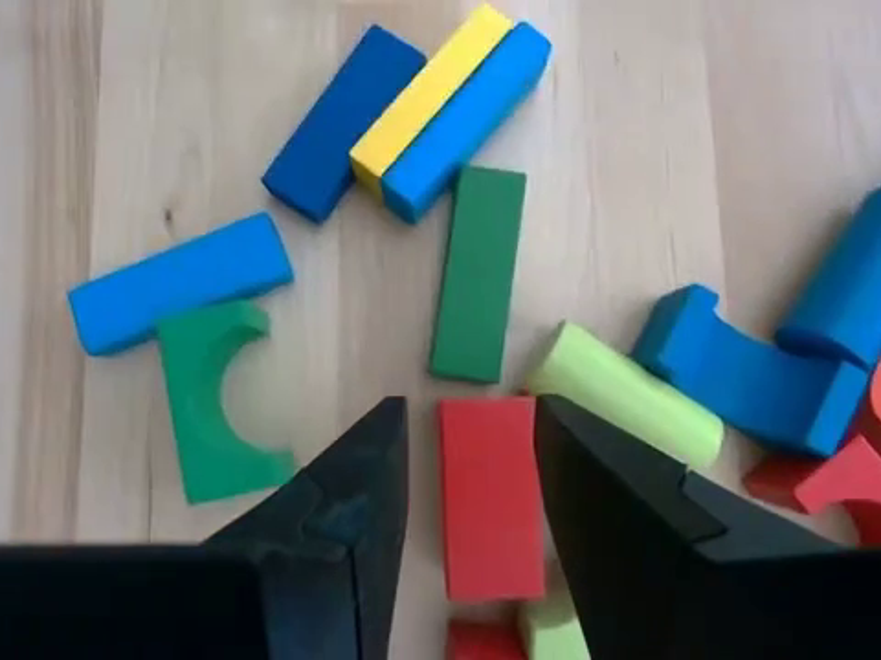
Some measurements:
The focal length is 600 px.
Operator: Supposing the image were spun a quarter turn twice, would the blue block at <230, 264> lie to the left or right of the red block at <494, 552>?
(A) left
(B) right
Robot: B
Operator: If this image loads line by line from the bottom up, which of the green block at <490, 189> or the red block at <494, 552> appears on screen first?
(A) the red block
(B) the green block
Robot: A
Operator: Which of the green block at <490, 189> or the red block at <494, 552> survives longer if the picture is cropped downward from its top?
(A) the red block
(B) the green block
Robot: A
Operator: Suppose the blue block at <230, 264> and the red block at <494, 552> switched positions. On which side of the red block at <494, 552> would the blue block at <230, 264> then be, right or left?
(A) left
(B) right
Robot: B
